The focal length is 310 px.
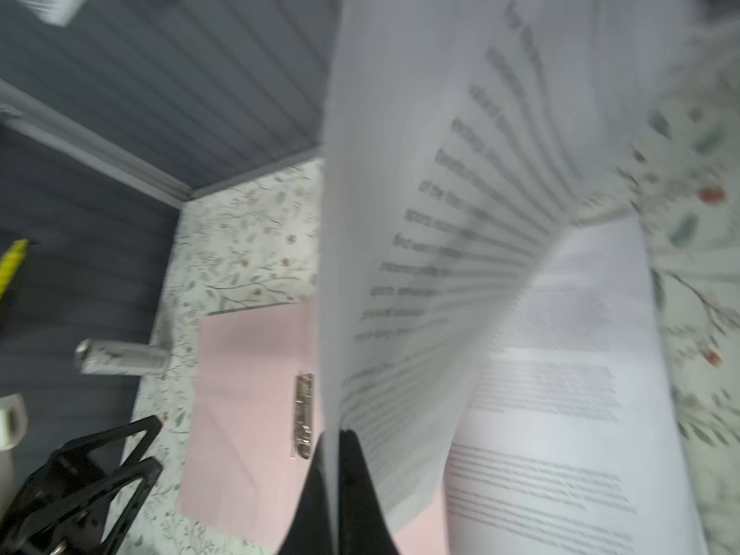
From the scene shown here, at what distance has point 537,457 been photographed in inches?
12.07

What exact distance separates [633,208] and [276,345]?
46.4cm

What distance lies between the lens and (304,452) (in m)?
0.416

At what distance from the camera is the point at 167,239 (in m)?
0.759

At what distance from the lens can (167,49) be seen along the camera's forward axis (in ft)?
1.351

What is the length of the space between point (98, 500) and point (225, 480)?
0.966ft

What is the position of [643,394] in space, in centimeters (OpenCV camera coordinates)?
(22.6, 9.1, 28.6)

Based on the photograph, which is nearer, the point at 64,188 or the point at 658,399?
the point at 658,399

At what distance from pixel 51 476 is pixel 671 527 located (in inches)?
19.31

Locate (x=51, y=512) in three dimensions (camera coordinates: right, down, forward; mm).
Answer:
(-216, 150, 194)

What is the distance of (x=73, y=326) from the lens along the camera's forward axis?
584 millimetres

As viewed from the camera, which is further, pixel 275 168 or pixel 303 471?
pixel 275 168

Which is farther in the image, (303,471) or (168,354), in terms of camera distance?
(168,354)

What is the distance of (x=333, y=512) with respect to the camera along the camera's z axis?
66 mm

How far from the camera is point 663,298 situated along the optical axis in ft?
0.971

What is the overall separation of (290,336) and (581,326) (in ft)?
1.197

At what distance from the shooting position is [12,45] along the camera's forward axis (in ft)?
1.331
